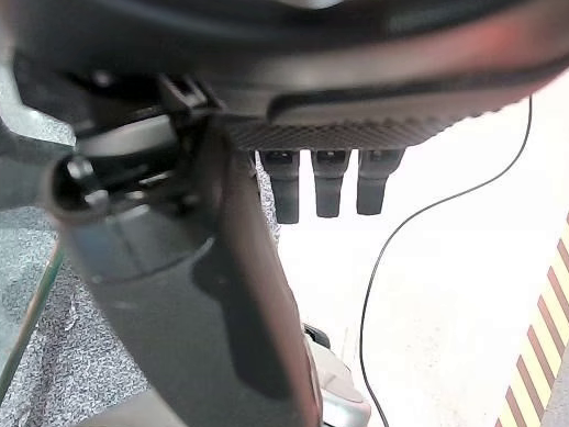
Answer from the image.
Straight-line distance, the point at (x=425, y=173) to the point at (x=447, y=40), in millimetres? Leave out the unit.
796
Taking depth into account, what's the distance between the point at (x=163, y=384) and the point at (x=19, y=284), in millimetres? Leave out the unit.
794
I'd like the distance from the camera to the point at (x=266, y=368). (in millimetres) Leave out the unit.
71
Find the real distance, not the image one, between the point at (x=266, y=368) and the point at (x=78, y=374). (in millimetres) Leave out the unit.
719
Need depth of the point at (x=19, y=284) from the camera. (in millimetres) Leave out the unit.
672
